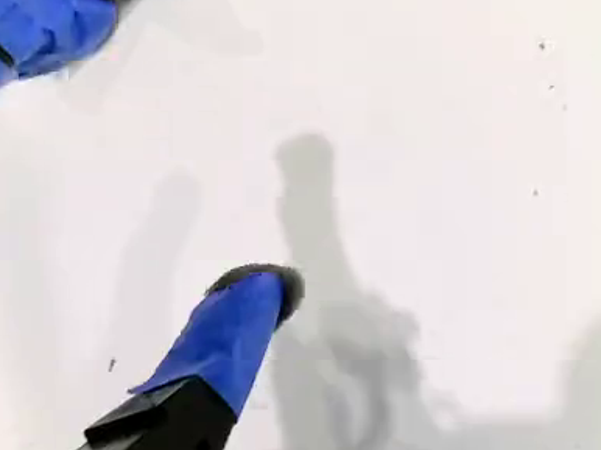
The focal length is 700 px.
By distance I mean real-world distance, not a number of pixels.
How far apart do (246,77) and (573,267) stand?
0.357ft

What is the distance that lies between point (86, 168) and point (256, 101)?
2.93 inches

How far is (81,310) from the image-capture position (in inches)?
10.37

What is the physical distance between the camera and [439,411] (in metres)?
0.203

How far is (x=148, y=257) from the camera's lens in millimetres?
245

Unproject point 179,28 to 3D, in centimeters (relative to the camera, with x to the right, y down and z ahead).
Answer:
(-3.8, -6.2, 22.1)

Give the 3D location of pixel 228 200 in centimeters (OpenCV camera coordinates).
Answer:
(-2.3, -0.8, 22.7)

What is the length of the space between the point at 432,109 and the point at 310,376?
0.298ft

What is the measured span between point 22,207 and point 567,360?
0.200 metres

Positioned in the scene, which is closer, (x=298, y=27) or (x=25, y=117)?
(x=298, y=27)

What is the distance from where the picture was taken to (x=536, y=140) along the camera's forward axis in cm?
17.9

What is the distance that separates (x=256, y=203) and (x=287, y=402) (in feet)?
0.212

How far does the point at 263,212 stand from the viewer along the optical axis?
221mm

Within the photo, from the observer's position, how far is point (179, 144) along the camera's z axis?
23.1 cm

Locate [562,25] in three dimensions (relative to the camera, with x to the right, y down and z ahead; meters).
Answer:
(0.065, -0.049, 0.171)

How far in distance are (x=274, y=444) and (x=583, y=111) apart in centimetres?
13.9

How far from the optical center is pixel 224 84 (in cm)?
21.8

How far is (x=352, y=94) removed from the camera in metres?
0.200

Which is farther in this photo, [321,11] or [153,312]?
[153,312]

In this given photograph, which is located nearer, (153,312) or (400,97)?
(400,97)

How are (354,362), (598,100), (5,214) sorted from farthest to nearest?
(5,214), (354,362), (598,100)

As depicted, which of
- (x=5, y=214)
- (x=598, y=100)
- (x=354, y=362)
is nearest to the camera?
(x=598, y=100)

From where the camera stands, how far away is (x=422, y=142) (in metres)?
0.193
